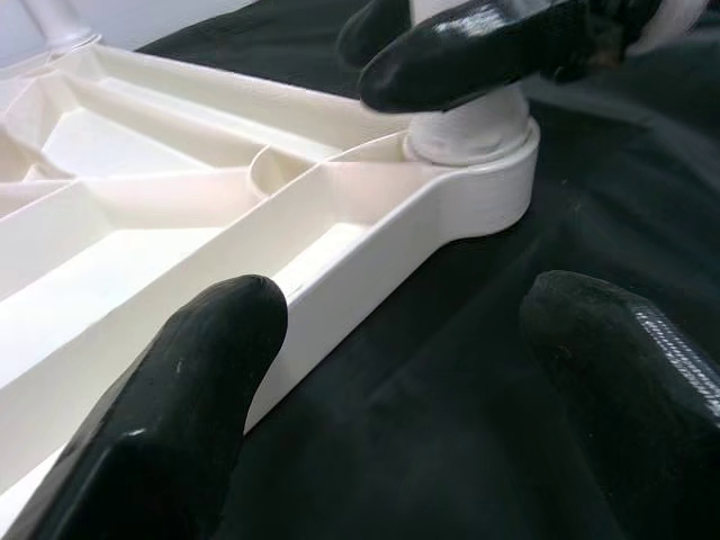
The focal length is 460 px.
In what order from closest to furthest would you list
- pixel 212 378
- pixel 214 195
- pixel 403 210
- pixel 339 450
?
pixel 212 378 < pixel 339 450 < pixel 403 210 < pixel 214 195

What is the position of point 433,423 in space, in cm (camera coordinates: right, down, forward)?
(2.1, 4.4, 12.9)

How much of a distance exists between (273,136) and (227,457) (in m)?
0.237

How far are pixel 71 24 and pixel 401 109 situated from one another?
0.449 m

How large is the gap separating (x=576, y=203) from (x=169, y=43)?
488mm

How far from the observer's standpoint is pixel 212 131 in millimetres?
258

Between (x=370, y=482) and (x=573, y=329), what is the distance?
0.071 metres

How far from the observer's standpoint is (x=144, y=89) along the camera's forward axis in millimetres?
382

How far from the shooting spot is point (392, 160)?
7.42 inches

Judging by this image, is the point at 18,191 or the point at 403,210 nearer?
the point at 403,210

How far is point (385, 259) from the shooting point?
0.532 feet

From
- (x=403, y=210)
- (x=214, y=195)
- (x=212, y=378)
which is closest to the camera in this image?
(x=212, y=378)

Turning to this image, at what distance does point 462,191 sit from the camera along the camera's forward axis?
0.175m

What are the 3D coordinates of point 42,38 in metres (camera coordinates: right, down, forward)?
(-0.314, -0.227, 0.457)

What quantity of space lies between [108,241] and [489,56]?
8.33 inches

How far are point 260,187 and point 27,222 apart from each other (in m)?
0.120

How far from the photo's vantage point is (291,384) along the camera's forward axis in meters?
0.148

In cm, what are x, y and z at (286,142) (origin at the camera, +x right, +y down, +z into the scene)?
(-4.3, -7.3, 27.0)

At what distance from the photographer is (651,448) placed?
6.2cm

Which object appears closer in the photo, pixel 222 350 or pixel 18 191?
pixel 222 350

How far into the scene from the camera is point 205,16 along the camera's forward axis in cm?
55.4

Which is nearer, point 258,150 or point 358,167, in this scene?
point 358,167

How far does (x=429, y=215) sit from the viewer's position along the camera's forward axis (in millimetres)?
173
